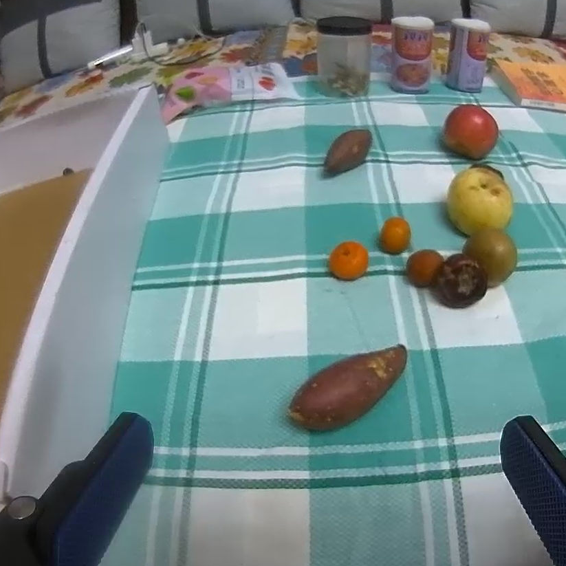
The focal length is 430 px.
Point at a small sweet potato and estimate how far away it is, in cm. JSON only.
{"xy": [350, 386], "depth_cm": 25.6}
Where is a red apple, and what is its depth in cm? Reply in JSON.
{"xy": [468, 128], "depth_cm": 43.9}
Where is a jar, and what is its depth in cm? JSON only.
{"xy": [342, 36], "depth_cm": 52.8}
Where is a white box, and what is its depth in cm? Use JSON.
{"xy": [63, 374], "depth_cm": 22.4}
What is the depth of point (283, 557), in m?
0.22
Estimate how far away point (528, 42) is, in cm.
113.0
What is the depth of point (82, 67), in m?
1.16
